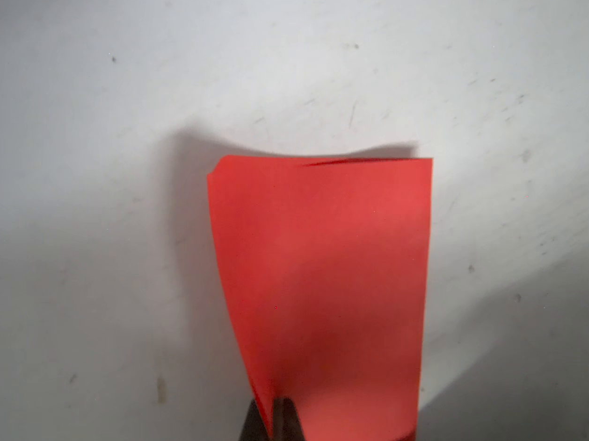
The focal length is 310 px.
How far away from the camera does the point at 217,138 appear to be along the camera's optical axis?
81 mm

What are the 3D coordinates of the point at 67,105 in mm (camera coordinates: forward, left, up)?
(71, 53, 25)

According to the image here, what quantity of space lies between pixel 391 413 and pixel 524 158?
3.61 inches

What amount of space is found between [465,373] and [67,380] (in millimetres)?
126

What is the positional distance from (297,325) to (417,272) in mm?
42

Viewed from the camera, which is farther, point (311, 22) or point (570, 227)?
point (570, 227)

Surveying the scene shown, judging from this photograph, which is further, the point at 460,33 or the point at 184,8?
the point at 460,33

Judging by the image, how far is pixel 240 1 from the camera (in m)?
0.079

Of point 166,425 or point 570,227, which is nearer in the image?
point 166,425

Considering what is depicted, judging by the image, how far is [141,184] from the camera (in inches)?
3.02

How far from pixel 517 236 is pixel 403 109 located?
2.35 inches

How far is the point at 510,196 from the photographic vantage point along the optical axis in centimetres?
11.0

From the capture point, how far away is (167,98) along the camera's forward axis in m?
0.076

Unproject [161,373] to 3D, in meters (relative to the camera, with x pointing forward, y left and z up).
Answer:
(0.084, 0.037, -0.040)

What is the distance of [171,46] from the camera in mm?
76

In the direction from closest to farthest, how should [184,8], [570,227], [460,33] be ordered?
1. [184,8]
2. [460,33]
3. [570,227]

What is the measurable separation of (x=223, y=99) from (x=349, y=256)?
5.4 centimetres

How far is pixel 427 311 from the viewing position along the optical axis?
0.107 m

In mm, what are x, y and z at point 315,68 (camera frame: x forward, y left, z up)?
(86, -5, 38)

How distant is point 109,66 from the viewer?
0.238 feet

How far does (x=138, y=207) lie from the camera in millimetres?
77

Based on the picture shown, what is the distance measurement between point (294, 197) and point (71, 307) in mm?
63

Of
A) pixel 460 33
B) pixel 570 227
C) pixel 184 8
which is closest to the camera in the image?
pixel 184 8
